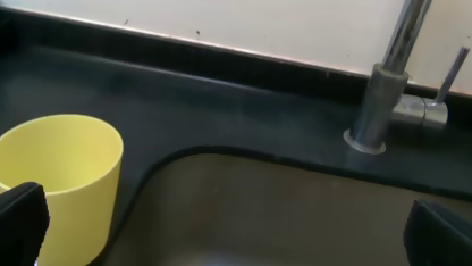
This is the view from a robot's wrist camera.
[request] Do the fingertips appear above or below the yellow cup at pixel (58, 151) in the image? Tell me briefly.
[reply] In the image, the fingertips are below the yellow cup at pixel (58, 151).
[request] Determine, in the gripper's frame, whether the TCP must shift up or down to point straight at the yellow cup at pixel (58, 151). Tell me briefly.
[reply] The gripper should go down.
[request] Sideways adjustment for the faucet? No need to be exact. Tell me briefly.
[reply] About 167 mm to the right, I think.
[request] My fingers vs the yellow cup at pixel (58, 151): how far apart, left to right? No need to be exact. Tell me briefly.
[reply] 122 mm to the left, more or less.
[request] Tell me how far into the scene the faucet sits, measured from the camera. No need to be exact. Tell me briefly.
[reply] 393 mm from the camera.
